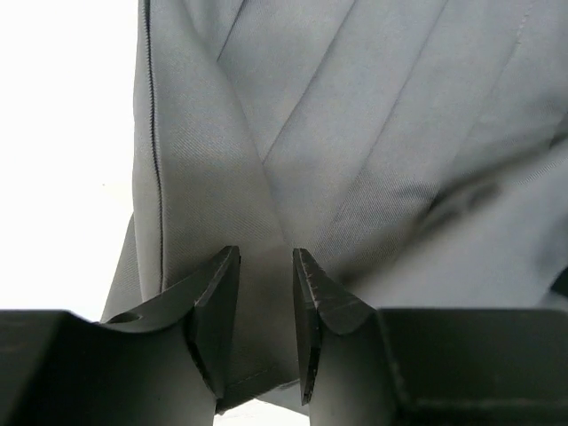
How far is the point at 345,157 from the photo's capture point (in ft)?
0.625

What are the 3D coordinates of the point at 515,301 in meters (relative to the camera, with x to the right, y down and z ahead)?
(0.160, 0.058, 0.233)

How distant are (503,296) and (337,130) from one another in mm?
161

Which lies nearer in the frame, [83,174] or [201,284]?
[201,284]

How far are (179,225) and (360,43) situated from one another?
12.8cm

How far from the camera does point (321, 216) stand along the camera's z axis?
19.8cm

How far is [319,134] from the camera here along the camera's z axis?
18.5 cm

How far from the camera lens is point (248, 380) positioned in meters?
0.162

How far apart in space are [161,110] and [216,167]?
0.032 metres

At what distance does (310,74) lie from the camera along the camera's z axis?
17.6 cm

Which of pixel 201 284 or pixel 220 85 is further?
pixel 220 85

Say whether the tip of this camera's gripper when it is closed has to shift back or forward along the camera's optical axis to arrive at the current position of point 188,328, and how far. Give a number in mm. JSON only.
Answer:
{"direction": "back", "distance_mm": 83}

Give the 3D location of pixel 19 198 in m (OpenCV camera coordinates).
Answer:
(-0.137, -0.009, 0.182)

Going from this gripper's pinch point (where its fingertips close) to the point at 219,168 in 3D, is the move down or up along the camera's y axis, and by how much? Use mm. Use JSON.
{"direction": "up", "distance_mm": 38}

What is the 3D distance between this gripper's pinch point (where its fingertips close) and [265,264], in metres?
0.026

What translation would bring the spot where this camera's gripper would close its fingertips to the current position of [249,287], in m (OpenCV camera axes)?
(-0.008, 0.018, 0.019)

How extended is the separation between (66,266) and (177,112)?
11.9 centimetres

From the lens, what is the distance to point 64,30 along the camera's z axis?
0.535 ft

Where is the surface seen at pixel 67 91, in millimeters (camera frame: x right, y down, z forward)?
(-104, -62, 171)

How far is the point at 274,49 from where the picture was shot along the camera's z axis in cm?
17.0

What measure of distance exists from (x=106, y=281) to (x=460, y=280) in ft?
0.707

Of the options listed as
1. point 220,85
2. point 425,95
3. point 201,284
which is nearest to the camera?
point 201,284

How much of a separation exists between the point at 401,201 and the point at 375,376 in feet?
0.597

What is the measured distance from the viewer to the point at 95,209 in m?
0.189

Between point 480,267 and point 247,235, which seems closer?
point 247,235

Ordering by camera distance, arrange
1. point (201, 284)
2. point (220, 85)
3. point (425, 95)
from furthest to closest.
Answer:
point (425, 95) > point (220, 85) > point (201, 284)

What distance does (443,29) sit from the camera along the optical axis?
0.184 metres
